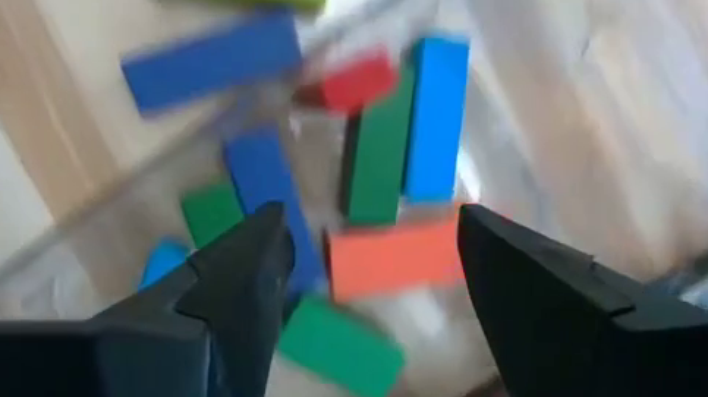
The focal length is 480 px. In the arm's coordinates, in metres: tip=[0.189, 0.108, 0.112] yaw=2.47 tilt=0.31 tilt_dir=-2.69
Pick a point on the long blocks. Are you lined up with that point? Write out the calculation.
Long blocks: pixel (439, 114)
Spot straight below the gripper: (321, 155)
Gap right in the picture ≈ 0.054 m
Gap up in the picture ≈ 0.021 m
Picture right, in the arm's axes = (cos(yaw), sin(yaw)) = (cos(2.47), sin(2.47)) = (-0.783, 0.622)
Picture up, in the arm's axes = (-sin(yaw), cos(yaw)) = (-0.622, -0.783)
Move = gap right × picture right + gap up × picture up = 0.054 × (-0.783, 0.622) + 0.021 × (-0.622, -0.783) = (-0.055, 0.017) m
Goal = tip + move = (0.189, 0.108) + (-0.055, 0.017) = (0.134, 0.125) m
Distance to move = √((-0.055)² + 0.017²) = 0.058 m
Lined up (within 0.02 m)? 0.058 ≥ 0.02, so no
